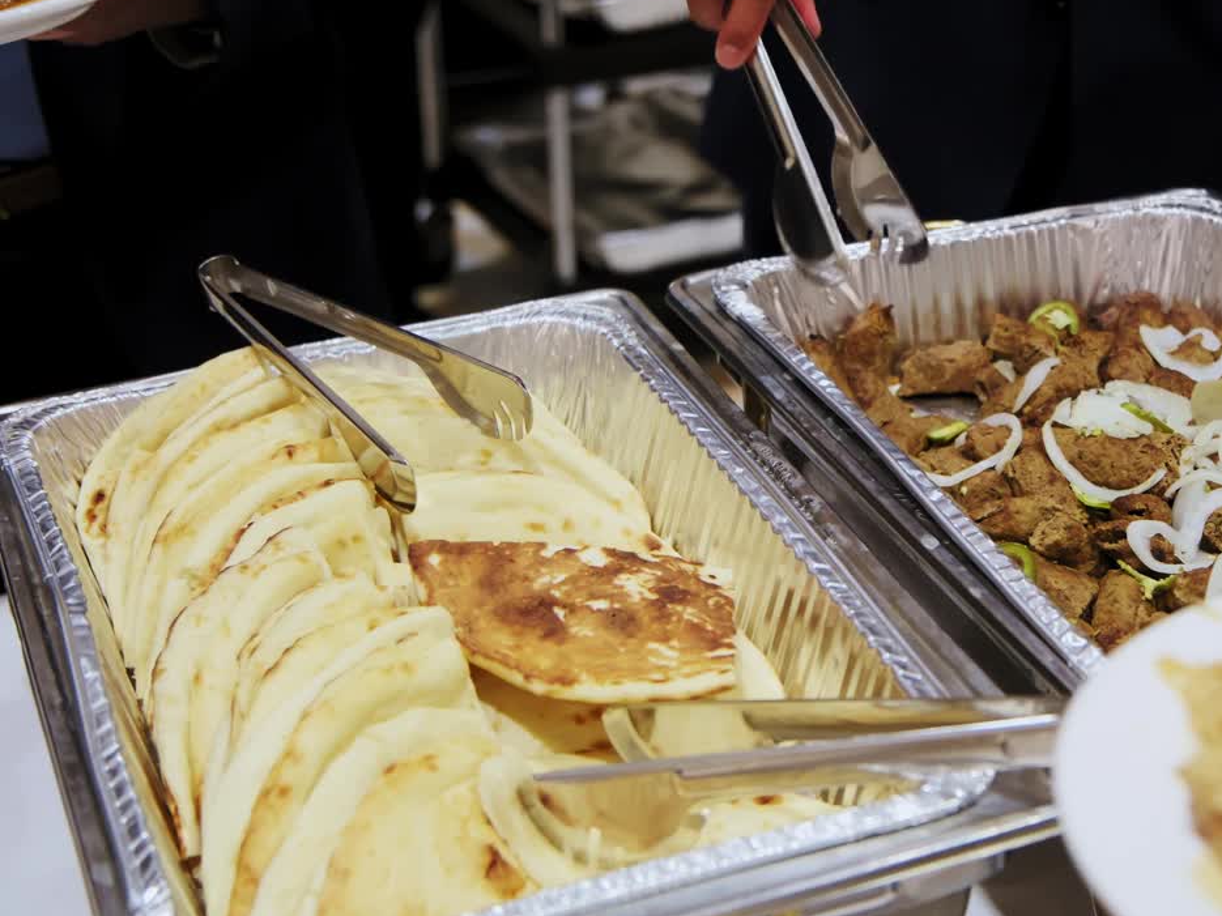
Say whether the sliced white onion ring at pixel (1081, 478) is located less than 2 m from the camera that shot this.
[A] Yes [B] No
A
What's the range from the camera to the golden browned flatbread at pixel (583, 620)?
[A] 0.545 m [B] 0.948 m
B
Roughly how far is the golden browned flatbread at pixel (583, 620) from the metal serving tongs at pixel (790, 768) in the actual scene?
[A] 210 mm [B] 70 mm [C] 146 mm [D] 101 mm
A
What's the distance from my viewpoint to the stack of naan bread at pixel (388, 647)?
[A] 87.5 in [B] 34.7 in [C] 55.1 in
B
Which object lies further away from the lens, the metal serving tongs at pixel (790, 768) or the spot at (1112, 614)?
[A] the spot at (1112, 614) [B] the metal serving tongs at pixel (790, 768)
A
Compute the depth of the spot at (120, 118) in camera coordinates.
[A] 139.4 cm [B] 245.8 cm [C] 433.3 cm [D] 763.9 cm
A
